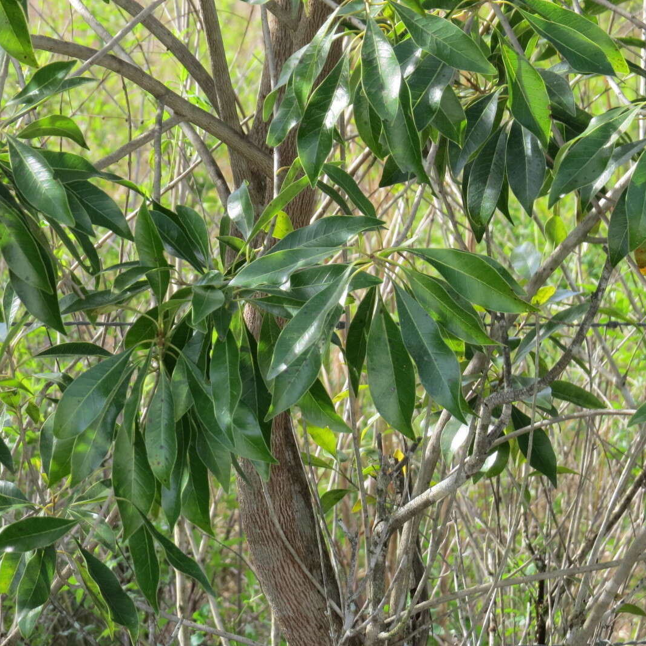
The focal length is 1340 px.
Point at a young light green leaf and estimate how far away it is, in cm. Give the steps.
Location: (161, 430)
Endpoints: (161, 370), (162, 482)
Apparent span = √((162 - 161)² + (482 - 370)²) = 112 px
Real span ≈ 10.3 cm
Distance from the camera = focal length × real span / apparent span = 1340 × 10.3 / 112 = 123.2 cm
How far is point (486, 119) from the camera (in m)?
1.326
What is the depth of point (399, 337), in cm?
119.8
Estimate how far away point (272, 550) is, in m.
1.659
